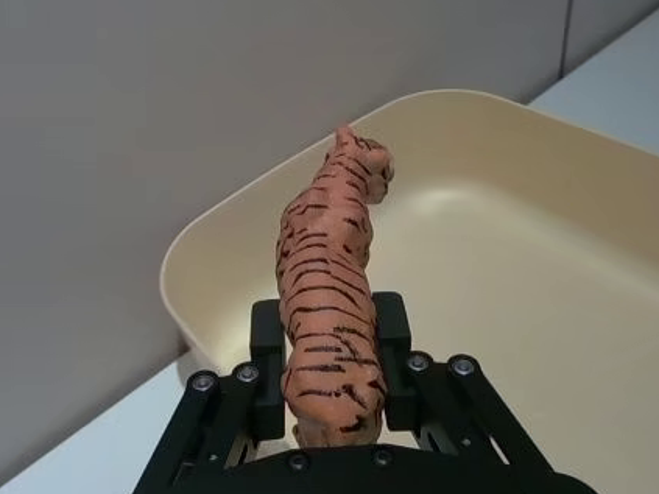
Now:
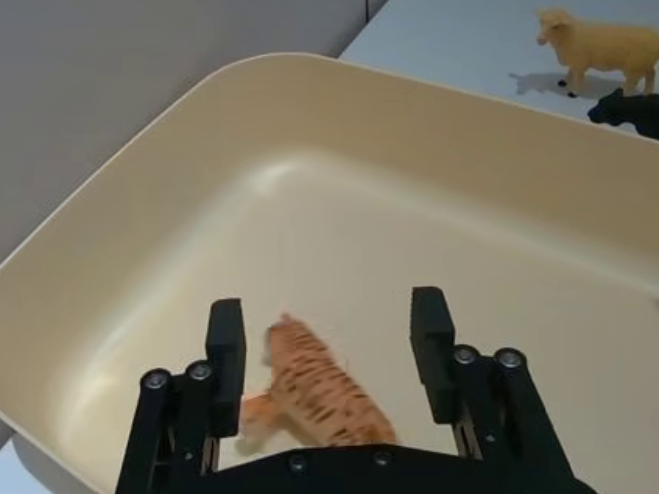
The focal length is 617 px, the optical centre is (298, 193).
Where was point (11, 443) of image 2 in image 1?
[180, 363]
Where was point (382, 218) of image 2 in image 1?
[533, 256]
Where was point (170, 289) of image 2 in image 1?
hidden
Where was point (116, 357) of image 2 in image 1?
hidden
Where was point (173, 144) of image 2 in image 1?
hidden
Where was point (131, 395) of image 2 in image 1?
hidden
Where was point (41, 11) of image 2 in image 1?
[272, 28]
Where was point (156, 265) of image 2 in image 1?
hidden
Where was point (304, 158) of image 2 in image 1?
[470, 189]
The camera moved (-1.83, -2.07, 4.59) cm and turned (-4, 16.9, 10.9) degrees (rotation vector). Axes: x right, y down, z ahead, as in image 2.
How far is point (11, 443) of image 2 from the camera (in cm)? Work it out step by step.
Same point in image 1: (180, 363)
Lens distortion: small
Corrected for the turn = (180, 363) rotated by (4, -16.9, -10.9) degrees = (14, 371)
Disparity in y = 371 - 443 = -72 px
Pixels from centre = 371 - 193 = 178 px
Depth = (focal length * move down - pixels from centre * move ahead) / disparity = (617 * (-2.07) - 178 * 4.59) / (-72) = (-1277.19 - 817.02) / (-72) = -2094.21 / (-72) = 29.1 cm
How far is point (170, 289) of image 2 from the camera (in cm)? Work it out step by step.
Same point in image 1: hidden, so can't triangulate
Depth by eye: about 33.7 cm
